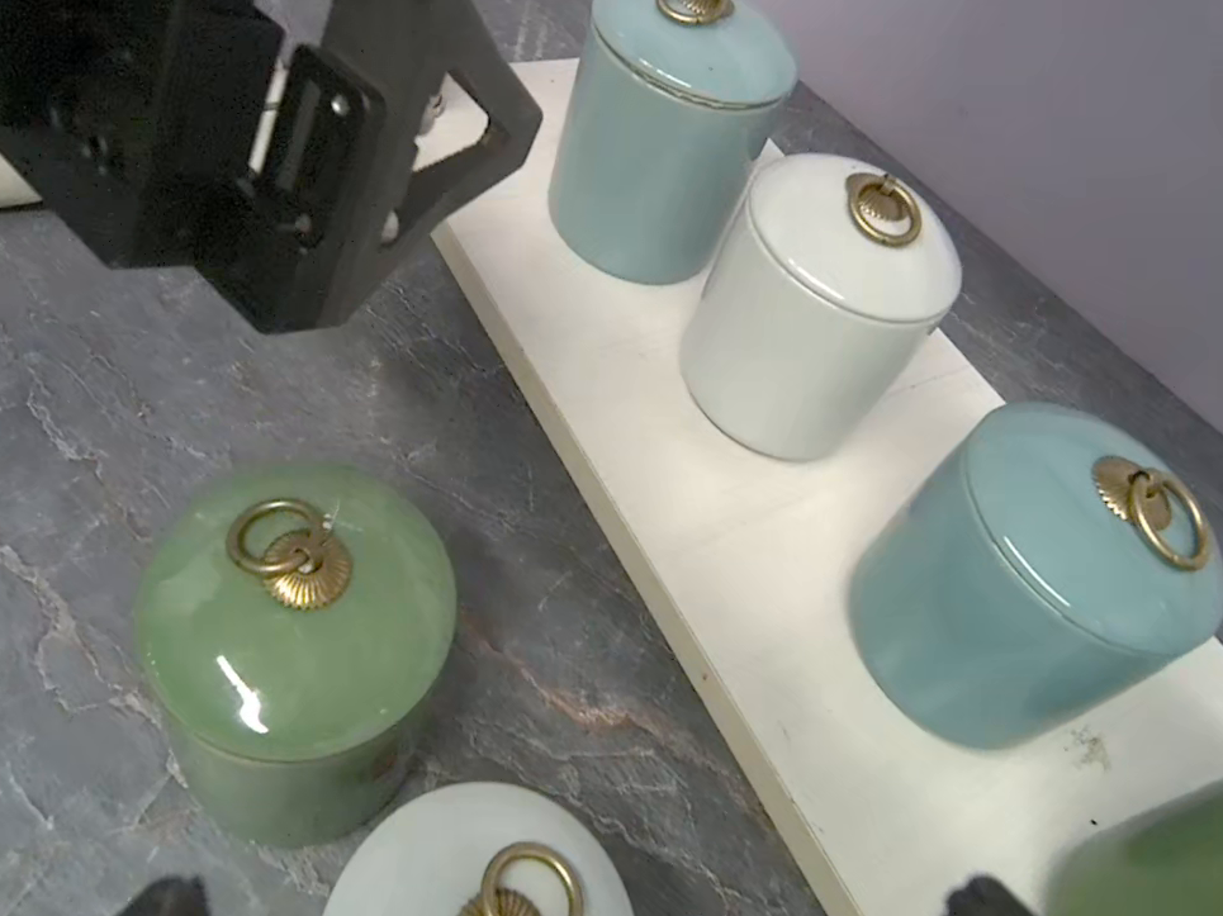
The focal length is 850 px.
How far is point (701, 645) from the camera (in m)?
0.268
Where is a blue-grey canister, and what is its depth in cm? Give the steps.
Position in the image: (1044, 574)
Edges: (908, 715), (1160, 463)
Size in the image = √((1160 − 908)² + (715 − 463)²) = 356 px
Physical size ≈ 9.7 cm
Distance from the camera = focal length × physical size ÷ size in the image = 850 × 9.7 ÷ 356 = 23.2 cm
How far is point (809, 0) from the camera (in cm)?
61.9
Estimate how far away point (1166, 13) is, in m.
0.476
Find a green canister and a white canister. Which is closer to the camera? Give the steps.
Green canister: pixel (300, 584), depth ≈ 20.9 cm
White canister: pixel (833, 284), depth ≈ 26.2 cm
Comparison: 20.9 < 26.2
Answer: green canister
